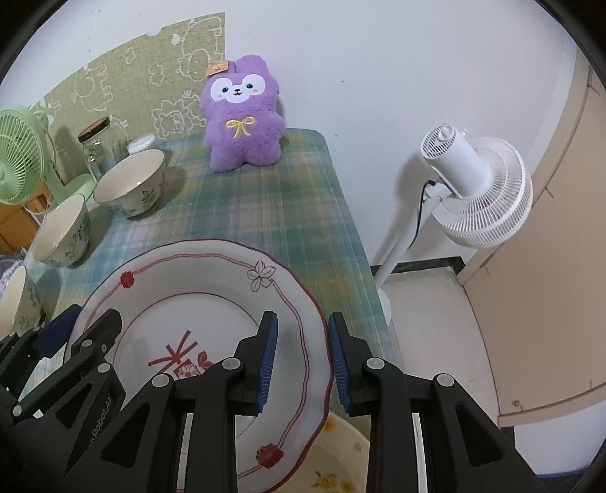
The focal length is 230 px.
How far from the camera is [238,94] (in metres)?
0.29

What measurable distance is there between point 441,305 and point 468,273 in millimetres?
237

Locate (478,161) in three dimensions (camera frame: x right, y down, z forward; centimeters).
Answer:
(35.9, -19.9, 34.0)

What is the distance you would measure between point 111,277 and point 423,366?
109.1cm

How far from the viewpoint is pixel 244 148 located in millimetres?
326

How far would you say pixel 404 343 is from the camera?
0.92 m

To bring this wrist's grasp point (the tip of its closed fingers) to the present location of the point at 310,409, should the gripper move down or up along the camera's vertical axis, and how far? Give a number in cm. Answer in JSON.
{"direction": "down", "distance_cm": 3.7}

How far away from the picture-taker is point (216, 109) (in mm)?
296

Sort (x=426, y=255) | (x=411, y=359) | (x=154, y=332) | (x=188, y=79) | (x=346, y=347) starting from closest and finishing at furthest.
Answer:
(x=346, y=347)
(x=154, y=332)
(x=188, y=79)
(x=411, y=359)
(x=426, y=255)

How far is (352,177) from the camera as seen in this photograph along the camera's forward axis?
0.59m

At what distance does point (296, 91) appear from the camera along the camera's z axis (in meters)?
0.38

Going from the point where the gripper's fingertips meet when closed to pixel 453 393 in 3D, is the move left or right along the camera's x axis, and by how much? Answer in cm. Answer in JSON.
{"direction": "right", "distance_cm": 5.1}

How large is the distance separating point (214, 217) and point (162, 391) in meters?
0.26

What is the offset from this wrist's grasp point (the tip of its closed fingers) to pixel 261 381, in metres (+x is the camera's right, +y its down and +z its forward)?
(-0.015, 0.006, -0.055)

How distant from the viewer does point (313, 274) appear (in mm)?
248

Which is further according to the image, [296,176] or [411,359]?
[411,359]

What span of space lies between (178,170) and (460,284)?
1.35 meters

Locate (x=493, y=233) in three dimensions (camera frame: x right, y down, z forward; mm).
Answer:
(386, -54, 348)

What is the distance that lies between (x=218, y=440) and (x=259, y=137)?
36.6 centimetres

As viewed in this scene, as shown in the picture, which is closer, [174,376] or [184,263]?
[174,376]

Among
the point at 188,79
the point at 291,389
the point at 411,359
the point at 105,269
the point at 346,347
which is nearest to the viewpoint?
the point at 346,347

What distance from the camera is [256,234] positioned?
0.28 metres

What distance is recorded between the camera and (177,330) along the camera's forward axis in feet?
0.47

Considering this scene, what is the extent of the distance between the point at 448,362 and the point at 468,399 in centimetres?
109.9

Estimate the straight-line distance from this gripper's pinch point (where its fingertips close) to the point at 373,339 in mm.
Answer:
111

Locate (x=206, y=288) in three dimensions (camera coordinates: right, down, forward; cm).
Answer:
(-7.0, 2.1, 16.1)

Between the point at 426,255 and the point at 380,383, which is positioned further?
the point at 426,255
